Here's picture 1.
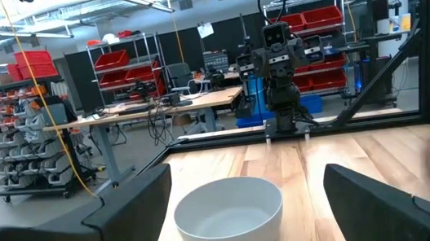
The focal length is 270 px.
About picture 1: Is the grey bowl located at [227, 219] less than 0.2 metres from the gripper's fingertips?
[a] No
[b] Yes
[a]
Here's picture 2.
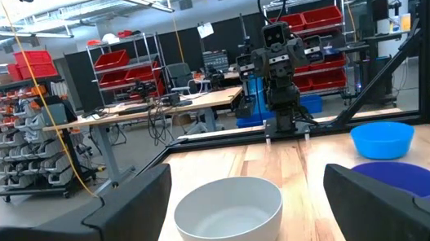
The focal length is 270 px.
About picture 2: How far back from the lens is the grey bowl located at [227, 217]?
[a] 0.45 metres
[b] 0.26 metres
[a]
